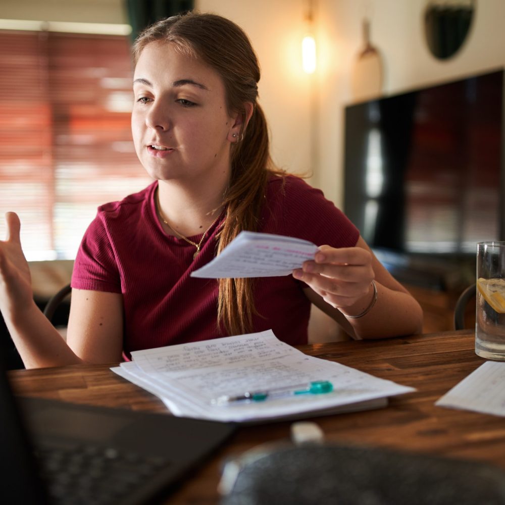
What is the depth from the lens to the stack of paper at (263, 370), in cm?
77.3
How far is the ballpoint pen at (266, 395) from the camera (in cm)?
70.8
